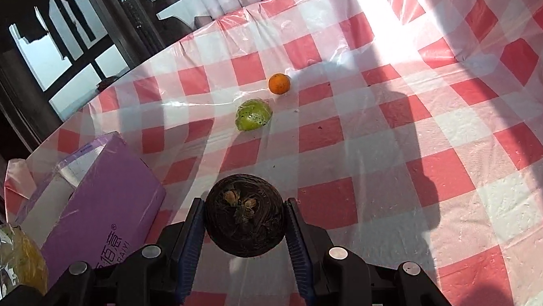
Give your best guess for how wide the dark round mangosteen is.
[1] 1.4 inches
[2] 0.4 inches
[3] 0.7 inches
1
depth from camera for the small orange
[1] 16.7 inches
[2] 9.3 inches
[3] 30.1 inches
1
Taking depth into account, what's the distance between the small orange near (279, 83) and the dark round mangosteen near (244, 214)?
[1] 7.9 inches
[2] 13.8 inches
2
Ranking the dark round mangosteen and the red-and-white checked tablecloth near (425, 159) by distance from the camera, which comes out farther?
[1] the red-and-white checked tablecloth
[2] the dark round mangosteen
1
